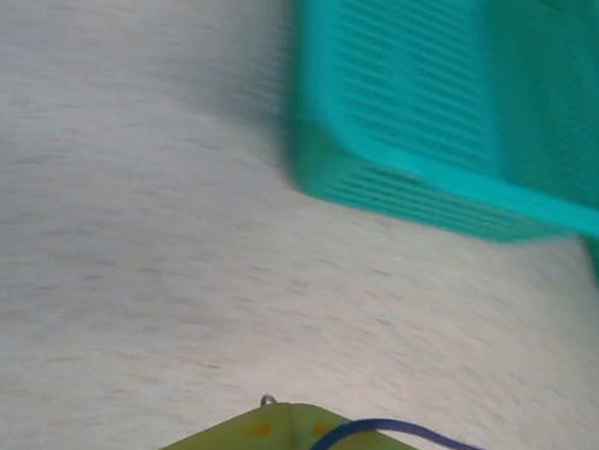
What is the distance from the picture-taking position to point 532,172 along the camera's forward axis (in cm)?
39.7

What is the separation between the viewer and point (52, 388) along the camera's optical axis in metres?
0.223

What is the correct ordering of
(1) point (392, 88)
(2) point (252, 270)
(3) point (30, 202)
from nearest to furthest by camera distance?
1. (3) point (30, 202)
2. (2) point (252, 270)
3. (1) point (392, 88)

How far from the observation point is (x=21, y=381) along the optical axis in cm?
21.9

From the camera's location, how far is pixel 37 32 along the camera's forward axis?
0.297m

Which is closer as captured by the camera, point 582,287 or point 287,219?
point 287,219

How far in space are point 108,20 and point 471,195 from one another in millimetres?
257

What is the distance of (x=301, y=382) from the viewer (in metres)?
0.276

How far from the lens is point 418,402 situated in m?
0.303

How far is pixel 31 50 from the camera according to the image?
291 mm

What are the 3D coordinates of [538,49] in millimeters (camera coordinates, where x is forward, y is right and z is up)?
(428, 206, 151)

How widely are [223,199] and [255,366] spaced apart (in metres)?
0.104

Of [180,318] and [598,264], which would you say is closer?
[180,318]

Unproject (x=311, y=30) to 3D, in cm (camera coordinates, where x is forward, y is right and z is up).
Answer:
(24.4, 0.6, 9.6)

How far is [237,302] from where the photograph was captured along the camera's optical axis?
280 millimetres

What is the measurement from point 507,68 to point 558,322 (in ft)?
0.747

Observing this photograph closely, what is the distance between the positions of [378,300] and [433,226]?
81mm
